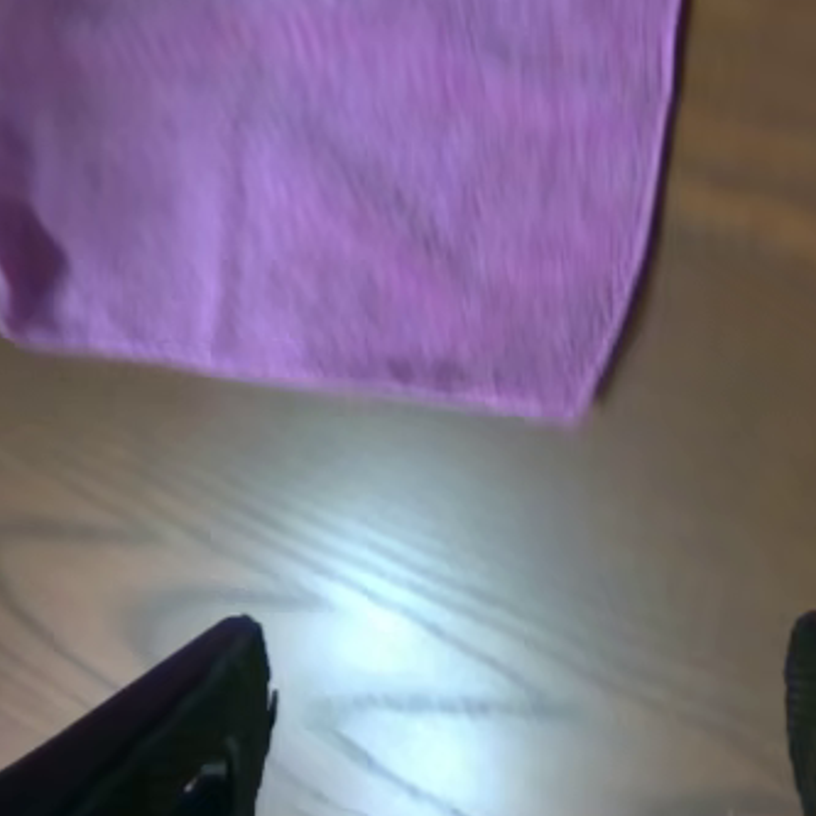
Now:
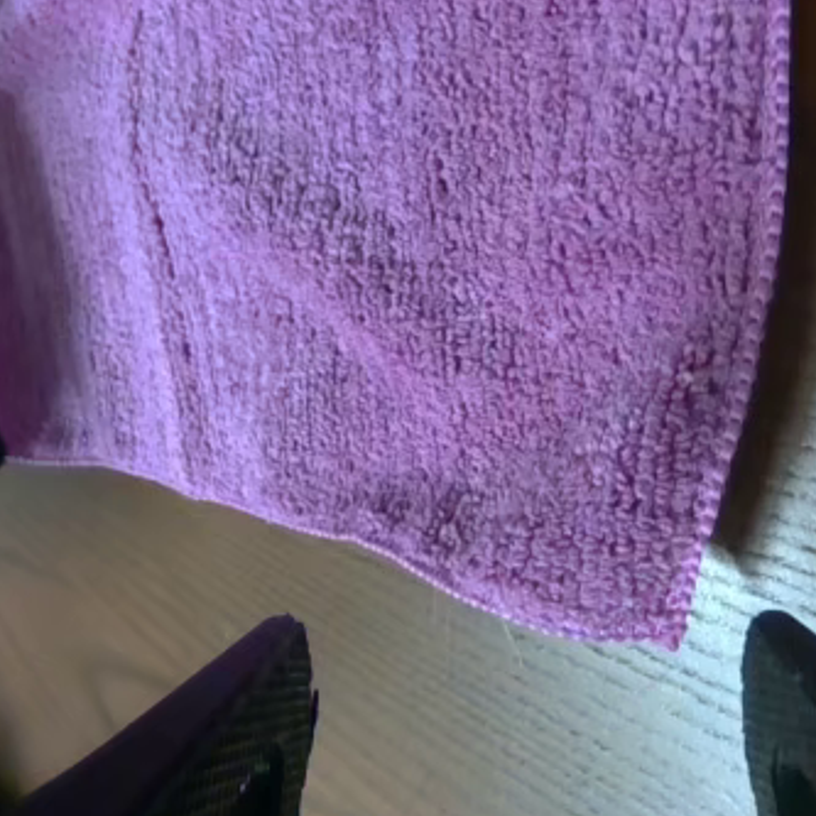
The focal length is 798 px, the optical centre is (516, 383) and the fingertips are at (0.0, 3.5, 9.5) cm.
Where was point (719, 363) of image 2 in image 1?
[613, 298]
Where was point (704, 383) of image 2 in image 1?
[605, 316]
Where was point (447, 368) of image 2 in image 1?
[462, 306]
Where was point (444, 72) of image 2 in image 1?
[487, 152]
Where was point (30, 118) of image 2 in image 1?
[109, 95]
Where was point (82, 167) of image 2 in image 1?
[163, 139]
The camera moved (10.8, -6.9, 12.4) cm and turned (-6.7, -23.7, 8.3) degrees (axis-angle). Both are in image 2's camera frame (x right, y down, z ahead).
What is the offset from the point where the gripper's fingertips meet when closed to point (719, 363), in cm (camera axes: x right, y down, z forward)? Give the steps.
Match in image 1: (613, 298)
Lens distortion: small
With the camera's turn undone = (613, 298) rotated by (6.7, 23.7, -8.3) degrees = (970, 138)
Shift in x = 970 − 719 = 251 px
Pixels from centre = 970 − 516 = 454 px
Depth = (focal length × move right − pixels from centre × move ahead) / shift = (798 × 10.8 − 454 × 12.4) / 251 = (8618.4 − 5629.6) / 251 = 2988.8 / 251 = 11.9 cm
Right of the camera = (x − centre x) × depth / focal length = (719 − 516) × 11.9 / 798 = 3.0 cm
Down from the camera = (y − centre y) × depth / focal length = (363 − 383) × 11.9 / 798 = -0.3 cm
From the fingertips = (right, down, depth) − fingertips = (3.0, -0.3, 11.9) − (0.0, 3.5, 9.5) = (3.0, -3.8, 2.4) cm
Between the fingers? no
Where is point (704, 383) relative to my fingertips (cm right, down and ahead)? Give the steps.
Match in image 1: (605, 316)
Lens distortion: small
With the camera's turn undone = (605, 316) rotated by (6.7, 23.7, -8.3) degrees = (962, 161)
Shift in x = 962 − 704 = 258 px
Pixels from centre = 962 − 516 = 446 px
Depth = (focal length × move right − pixels from centre × move ahead) / shift = (798 × 10.8 − 446 × 12.4) / 258 = (8618.4 − 5530.4) / 258 = 3088 / 258 = 12.0 cm
Right of the camera = (x − centre x) × depth / focal length = (704 − 516) × 12.0 / 798 = 2.8 cm
Down from the camera = (y − centre y) × depth / focal length = (383 − 383) × 12.0 / 798 = 0.0 cm
From the fingertips = (right, down, depth) − fingertips = (2.8, 0.0, 12.0) − (0.0, 3.5, 9.5) = (2.8, -3.5, 2.5) cm
Between the fingers? no
